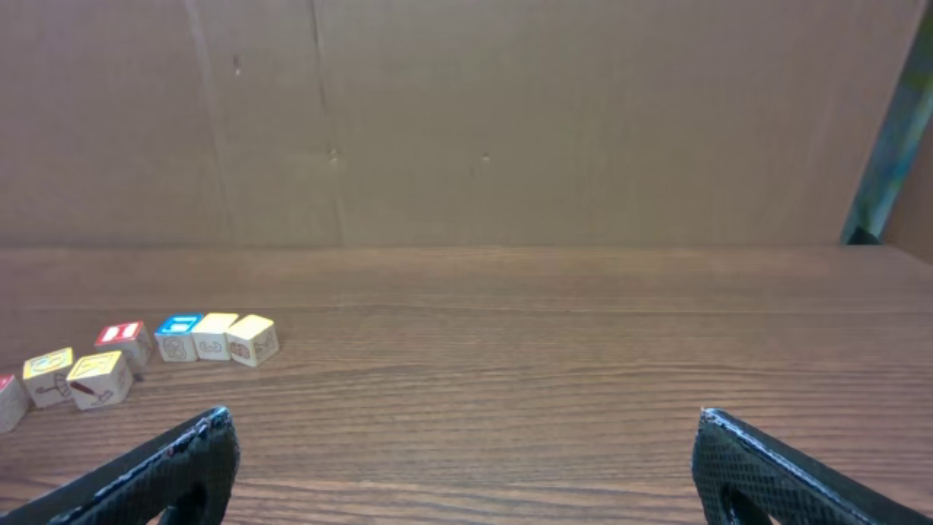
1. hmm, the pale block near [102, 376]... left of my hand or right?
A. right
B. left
B
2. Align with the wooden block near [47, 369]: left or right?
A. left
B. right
A
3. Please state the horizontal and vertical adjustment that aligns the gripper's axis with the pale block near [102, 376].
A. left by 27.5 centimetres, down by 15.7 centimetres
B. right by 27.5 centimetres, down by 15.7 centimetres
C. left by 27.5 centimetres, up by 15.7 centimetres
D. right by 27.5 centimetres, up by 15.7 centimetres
A
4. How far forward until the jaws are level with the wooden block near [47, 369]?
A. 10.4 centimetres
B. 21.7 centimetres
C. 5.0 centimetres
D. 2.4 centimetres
B
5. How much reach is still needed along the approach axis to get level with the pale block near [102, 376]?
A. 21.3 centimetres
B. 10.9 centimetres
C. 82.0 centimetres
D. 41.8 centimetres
A
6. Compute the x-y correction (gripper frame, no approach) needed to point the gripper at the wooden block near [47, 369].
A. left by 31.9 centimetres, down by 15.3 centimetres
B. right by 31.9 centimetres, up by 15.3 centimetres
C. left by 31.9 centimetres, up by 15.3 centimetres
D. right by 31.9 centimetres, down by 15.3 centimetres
A
